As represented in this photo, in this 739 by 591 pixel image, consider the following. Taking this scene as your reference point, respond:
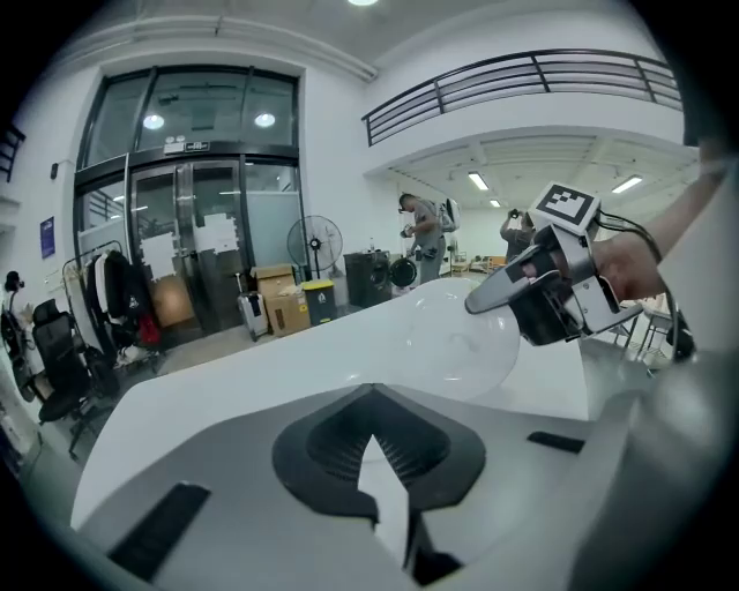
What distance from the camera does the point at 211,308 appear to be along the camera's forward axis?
199.1 centimetres

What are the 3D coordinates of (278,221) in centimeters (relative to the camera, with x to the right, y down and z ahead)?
(-139.6, -121.1, 246.0)

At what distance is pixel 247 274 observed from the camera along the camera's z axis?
2.27 meters

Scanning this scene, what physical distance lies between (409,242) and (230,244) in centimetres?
370.3

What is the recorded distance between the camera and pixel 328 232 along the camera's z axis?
2701mm

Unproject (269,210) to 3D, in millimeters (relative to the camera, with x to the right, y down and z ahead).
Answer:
(-1507, -1344, 2330)

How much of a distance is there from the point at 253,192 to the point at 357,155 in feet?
6.45

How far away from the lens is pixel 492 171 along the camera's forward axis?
269.7 centimetres

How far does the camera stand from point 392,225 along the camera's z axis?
11.967 ft

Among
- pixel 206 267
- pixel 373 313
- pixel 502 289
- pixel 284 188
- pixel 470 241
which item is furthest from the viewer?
pixel 470 241

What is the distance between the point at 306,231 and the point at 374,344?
2802mm

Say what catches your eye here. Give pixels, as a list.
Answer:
- tilted disc (461,341)

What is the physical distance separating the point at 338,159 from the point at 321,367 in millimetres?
3382

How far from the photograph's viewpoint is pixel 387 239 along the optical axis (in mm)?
3616

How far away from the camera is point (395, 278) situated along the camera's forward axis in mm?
2897

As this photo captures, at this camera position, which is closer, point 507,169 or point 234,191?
point 234,191

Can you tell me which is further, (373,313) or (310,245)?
(310,245)

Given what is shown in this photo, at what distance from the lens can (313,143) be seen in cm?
220.1
